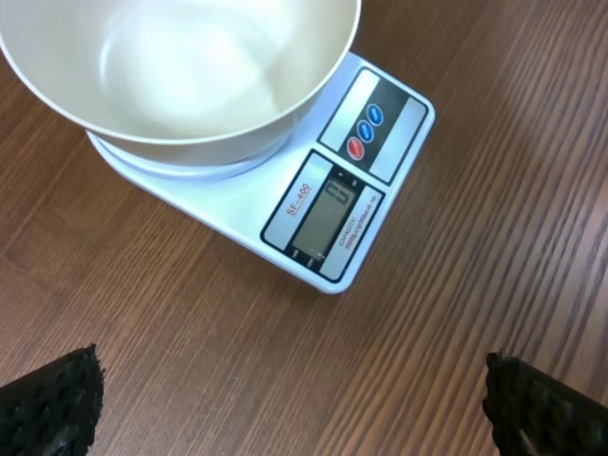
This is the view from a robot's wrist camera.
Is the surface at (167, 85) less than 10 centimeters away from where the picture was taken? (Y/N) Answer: N
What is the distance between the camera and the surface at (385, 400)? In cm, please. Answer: 25.0 centimeters
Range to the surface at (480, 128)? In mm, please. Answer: 304 millimeters
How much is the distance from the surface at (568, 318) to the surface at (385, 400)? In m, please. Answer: 0.138 meters
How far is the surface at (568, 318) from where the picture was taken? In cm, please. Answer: 27.4 centimeters
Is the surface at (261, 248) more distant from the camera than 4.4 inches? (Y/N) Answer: Y
